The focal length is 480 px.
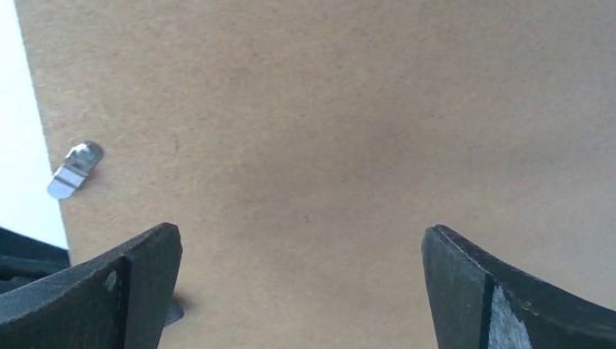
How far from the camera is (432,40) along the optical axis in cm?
14.4

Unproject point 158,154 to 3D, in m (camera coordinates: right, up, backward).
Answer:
(-0.046, 0.006, -0.151)

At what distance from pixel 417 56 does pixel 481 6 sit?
0.076ft

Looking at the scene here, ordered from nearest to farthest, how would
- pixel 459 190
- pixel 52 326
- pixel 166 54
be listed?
pixel 52 326 < pixel 166 54 < pixel 459 190

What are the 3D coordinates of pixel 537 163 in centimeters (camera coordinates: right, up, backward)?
(8.8, 0.4, -18.3)

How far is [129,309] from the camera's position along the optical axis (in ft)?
0.364

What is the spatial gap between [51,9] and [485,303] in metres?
0.122

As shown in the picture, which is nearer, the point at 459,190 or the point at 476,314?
the point at 476,314

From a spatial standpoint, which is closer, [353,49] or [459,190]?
[353,49]

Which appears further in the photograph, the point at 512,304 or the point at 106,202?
the point at 106,202

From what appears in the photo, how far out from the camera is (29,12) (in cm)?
12.1

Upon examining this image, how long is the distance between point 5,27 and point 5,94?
0.238 ft

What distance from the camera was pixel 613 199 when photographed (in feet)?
0.669

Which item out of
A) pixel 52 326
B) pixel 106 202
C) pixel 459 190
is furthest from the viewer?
pixel 459 190

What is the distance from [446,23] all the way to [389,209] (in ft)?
0.234

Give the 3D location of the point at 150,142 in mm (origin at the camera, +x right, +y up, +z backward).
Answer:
(-48, 10, -148)

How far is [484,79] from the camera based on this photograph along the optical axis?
0.511ft

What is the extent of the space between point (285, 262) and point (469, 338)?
0.097 metres

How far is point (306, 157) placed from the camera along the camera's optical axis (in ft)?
0.532

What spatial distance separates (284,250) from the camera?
0.609 ft

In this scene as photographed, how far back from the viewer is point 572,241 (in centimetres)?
21.6

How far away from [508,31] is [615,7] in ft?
0.119

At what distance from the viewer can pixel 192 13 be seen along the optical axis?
12.8 centimetres
